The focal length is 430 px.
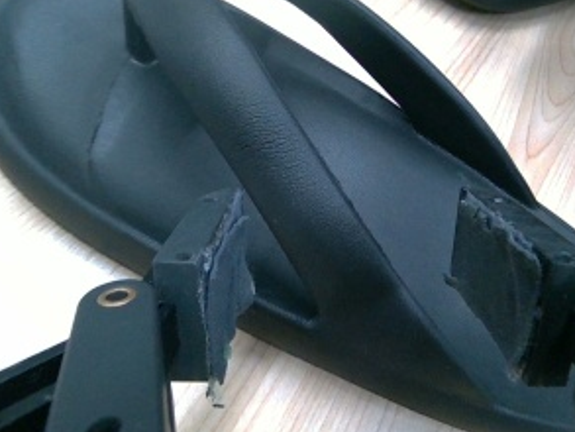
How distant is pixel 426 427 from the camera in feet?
0.491

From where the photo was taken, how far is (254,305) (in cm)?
13.1

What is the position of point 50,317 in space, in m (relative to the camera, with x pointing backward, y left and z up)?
(-0.142, 0.077, -0.033)

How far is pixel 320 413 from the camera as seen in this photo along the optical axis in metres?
0.145

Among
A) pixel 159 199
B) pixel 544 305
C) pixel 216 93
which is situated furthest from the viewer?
pixel 159 199

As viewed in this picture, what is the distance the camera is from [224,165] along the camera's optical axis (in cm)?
15.4

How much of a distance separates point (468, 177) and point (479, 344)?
68mm

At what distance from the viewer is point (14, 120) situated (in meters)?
0.146

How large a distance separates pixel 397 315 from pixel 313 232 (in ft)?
0.113

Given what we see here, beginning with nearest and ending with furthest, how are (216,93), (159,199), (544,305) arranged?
(544,305) → (216,93) → (159,199)

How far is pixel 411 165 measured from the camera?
164 mm

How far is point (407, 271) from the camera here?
14.2cm

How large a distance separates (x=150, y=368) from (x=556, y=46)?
294mm

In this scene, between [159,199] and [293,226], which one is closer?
[293,226]

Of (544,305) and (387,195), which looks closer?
(544,305)

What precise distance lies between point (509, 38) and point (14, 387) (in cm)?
28.0

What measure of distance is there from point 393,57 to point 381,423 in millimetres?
130

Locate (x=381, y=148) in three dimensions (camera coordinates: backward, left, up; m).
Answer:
(-0.165, -0.037, 0.026)

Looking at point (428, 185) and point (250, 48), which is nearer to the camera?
point (250, 48)

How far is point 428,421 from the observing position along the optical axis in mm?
151

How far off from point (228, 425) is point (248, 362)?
0.020 m

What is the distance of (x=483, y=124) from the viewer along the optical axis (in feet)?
0.511

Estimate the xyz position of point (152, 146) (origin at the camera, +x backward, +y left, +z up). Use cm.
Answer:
(-15.5, 4.8, 2.5)
